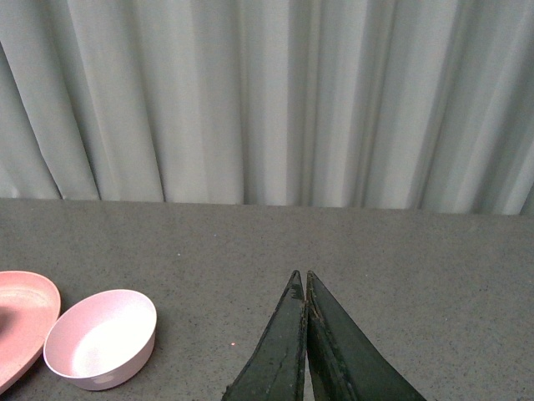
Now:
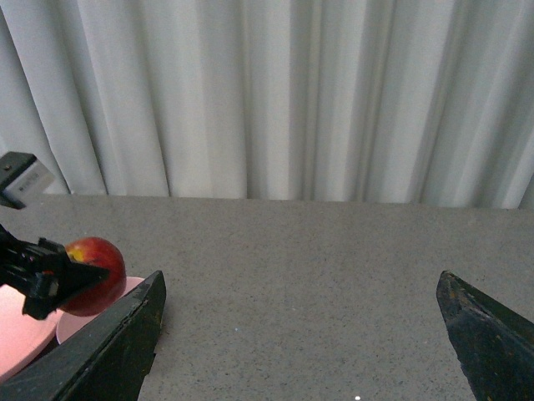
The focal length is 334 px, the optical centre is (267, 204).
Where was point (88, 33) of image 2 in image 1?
[79, 34]
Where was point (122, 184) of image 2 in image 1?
[115, 189]
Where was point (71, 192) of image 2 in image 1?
[62, 197]
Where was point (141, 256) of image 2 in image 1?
[134, 265]
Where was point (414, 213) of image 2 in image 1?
[414, 219]
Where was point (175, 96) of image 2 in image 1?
[170, 99]
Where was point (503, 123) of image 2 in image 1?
[505, 128]
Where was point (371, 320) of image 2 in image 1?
[372, 334]
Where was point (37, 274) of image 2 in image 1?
moved
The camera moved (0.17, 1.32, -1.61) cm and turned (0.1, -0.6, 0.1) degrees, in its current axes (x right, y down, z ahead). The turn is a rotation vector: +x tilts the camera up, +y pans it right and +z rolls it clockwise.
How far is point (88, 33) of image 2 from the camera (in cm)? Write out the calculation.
Same point in image 1: (79, 34)
Lens distortion: small
With the camera's turn undone = (79, 34) rotated by (-0.1, 0.6, -0.1) degrees = (83, 36)
Disparity in x = 83 - 88 = -5 px, too small to triangulate
Estimated depth: about 54.8 cm
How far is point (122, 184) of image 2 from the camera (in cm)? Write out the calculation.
Same point in image 1: (115, 189)
Lens distortion: small
With the camera's turn undone = (115, 189) rotated by (-0.1, 0.6, -0.1) degrees = (119, 190)
Disparity in y = 190 - 184 = 6 px, too small to triangulate
Estimated depth: about 72.7 cm
